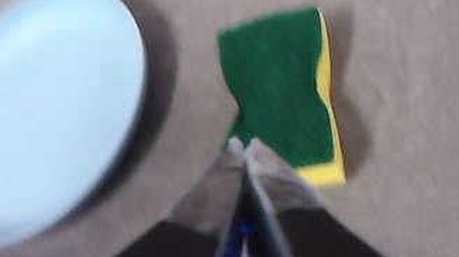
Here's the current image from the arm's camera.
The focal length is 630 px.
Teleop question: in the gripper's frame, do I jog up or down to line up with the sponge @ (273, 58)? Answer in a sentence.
To aim directly at the sponge @ (273, 58), the end effector must shift, in its own frame, down.
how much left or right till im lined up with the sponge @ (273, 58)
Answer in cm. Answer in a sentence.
Centering the tool tip on the sponge @ (273, 58) calls for a sideways translation of 1.7 cm to the right.
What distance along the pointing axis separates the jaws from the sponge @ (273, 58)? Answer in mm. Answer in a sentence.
The forward distance from the fingertips along the approach axis to the sponge @ (273, 58) is 223 mm.
